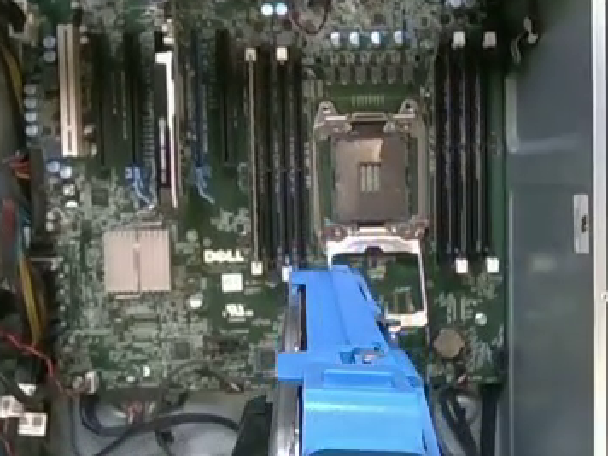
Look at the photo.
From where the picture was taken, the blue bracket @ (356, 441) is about 10.3 cm away.
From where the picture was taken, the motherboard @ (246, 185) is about 45.7 cm away.
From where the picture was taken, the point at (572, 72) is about 35.5 cm away.
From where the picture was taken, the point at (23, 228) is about 41.1 cm away.
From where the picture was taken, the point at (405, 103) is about 45.9 cm away.
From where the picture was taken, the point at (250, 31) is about 45.2 cm away.
